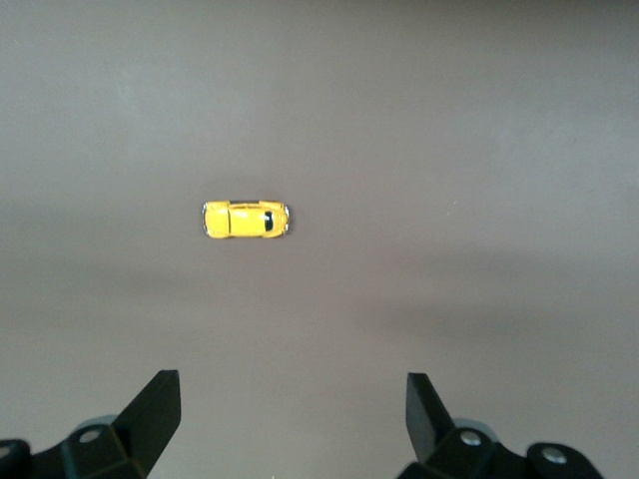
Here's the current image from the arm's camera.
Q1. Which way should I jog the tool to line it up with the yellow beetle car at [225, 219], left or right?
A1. left

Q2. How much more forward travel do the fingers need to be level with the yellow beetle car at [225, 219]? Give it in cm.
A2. 32.1

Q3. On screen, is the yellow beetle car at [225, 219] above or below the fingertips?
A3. above

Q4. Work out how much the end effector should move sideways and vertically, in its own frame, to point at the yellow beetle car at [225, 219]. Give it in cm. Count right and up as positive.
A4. (-10.5, 5.0)

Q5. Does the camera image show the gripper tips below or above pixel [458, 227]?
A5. below

